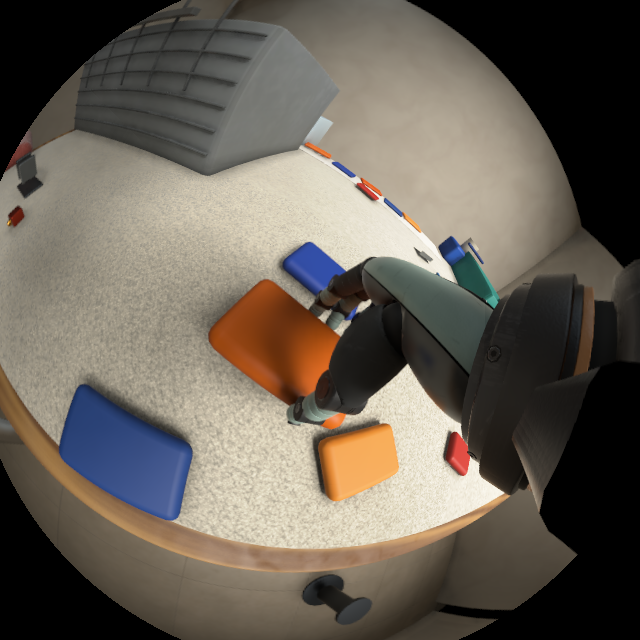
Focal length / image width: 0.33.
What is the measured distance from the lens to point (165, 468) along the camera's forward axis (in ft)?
0.322

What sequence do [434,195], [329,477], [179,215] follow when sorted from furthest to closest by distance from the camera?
[434,195] > [179,215] > [329,477]

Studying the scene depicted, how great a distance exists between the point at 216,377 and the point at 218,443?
6.3 cm

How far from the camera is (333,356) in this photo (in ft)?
0.299

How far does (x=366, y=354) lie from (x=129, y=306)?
0.740ft

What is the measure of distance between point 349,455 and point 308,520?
0.087 metres

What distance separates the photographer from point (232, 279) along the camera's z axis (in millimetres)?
238

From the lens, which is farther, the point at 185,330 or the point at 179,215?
the point at 179,215

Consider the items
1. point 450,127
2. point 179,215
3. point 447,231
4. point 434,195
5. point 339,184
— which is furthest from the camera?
point 447,231

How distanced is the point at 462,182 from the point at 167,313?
237.2cm

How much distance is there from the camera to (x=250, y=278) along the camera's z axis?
254 millimetres

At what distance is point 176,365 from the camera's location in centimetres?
16.0

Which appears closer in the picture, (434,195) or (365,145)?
(365,145)

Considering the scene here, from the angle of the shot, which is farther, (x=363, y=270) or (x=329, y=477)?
(x=329, y=477)

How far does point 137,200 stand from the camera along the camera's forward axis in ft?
0.647

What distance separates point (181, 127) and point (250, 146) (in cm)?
17.8

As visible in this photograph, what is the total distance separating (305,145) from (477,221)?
1.979m

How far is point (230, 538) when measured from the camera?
3.97 inches

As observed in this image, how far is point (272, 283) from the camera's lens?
0.595 feet

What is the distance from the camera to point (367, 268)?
0.359 ft

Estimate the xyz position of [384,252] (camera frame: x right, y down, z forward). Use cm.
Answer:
(17.4, -18.2, 52.8)

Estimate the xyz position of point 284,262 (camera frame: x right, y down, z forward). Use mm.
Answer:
(-49, -79, 278)

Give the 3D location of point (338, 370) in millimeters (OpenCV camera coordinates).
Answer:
(8, 21, 87)
